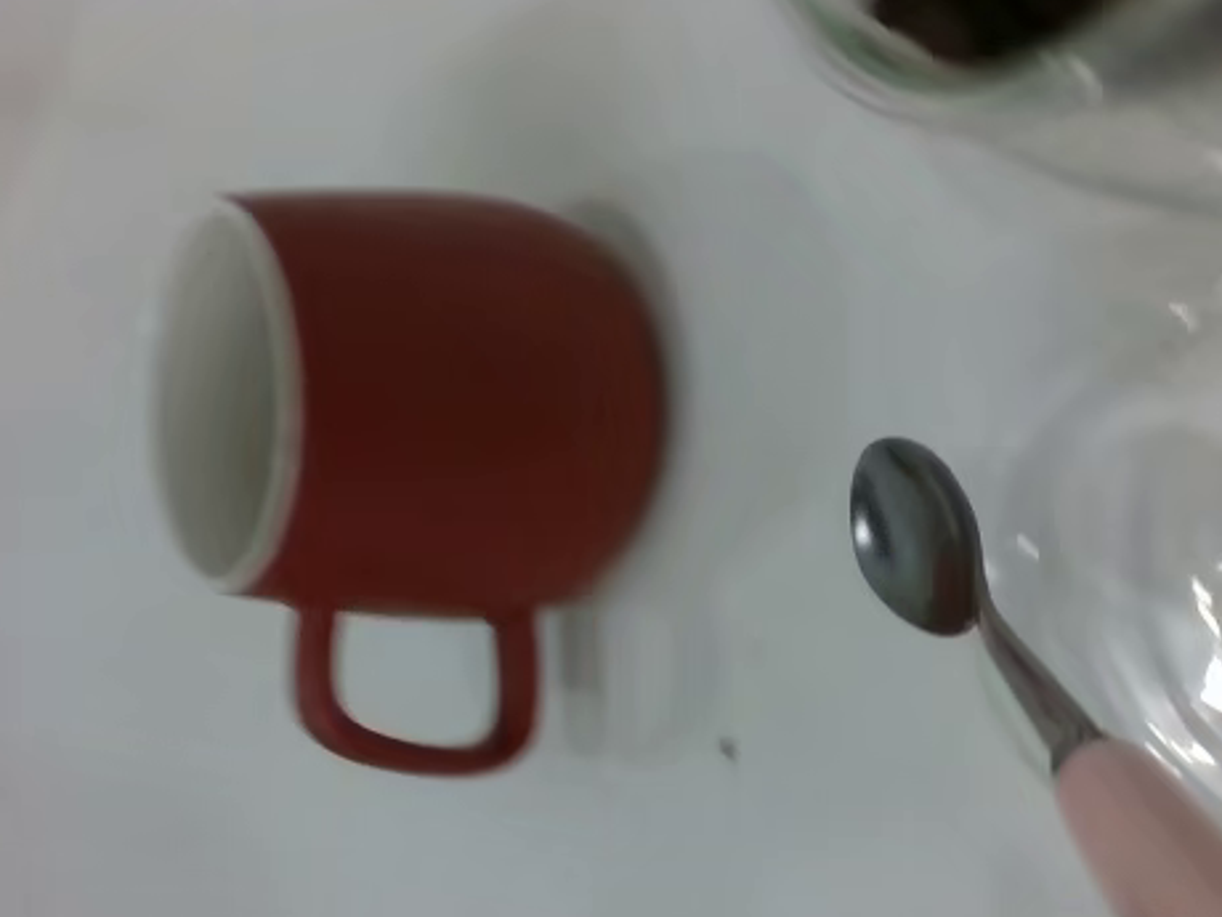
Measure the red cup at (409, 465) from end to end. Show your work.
Real span ≈ 12.1 cm
Edges: (409, 198), (409, 772)
Apparent span = 772 - 198 = 574 px
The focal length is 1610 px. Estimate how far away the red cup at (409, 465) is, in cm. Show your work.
Depth = focal length × real span / apparent span = 1610 × 12.1 / 574 = 33.9 cm
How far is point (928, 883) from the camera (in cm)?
29.6
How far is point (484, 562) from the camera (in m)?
0.337
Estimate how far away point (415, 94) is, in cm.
44.0
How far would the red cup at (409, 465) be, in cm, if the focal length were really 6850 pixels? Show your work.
Depth = focal length × real span / apparent span = 6850 × 12.1 / 574 = 144.4 cm
